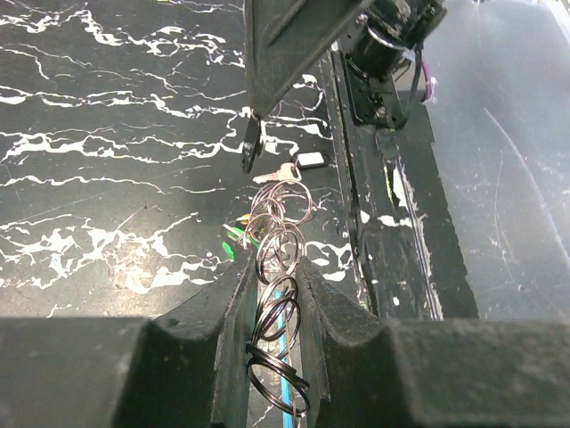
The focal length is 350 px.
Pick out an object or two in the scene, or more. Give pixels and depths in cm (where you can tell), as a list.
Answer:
- small black-headed key (251,147)
- keyring (283,314)
- green-headed key (230,242): 33.4 cm
- silver key (278,175): 37.6 cm

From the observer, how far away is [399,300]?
13.99 inches

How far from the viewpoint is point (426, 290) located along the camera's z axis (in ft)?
1.200

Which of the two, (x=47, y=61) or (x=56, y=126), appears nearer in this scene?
(x=56, y=126)

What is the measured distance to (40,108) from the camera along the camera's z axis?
34.1cm

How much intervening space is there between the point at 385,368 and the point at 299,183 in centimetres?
34.9

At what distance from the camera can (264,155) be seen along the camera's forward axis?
0.383 meters

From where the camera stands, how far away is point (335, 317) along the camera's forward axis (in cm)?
8.0

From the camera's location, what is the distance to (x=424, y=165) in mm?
436

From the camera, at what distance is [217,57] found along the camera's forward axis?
426 millimetres

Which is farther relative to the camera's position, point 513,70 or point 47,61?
point 513,70

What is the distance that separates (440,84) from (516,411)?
0.574 metres

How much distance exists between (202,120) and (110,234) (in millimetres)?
156

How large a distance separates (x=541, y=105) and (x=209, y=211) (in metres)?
0.564

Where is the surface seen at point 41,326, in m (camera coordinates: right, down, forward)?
(-0.023, 0.010, 0.033)

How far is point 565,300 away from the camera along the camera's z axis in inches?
16.06

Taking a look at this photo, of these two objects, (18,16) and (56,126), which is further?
(18,16)

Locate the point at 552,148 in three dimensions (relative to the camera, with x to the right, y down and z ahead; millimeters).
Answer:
(413, -102, 520)
